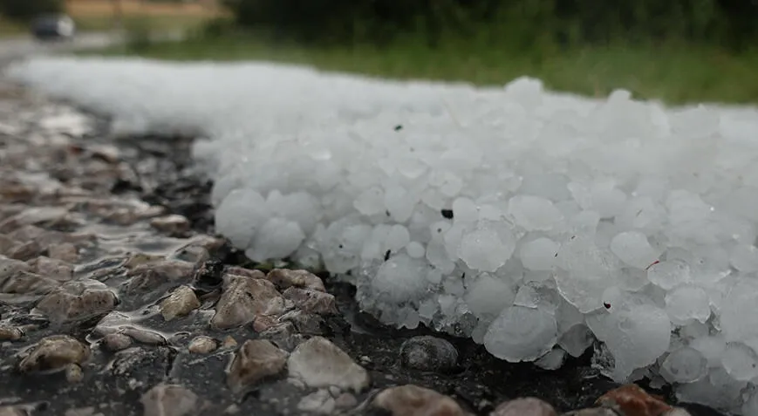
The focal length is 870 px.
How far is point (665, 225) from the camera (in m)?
0.17
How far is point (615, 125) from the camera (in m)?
0.18
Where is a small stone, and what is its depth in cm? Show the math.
Position in the image: (78, 302)
Edge pixels: (37, 307), (115, 296)
Apparent size = √((115 - 37)² + (307 - 296)²) = 79 px
Actual size ≈ 1.5 cm
Distance = focal length · actual size / apparent size = 870 · 1.5 / 79 = 16.5 cm
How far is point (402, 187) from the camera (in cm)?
17.2
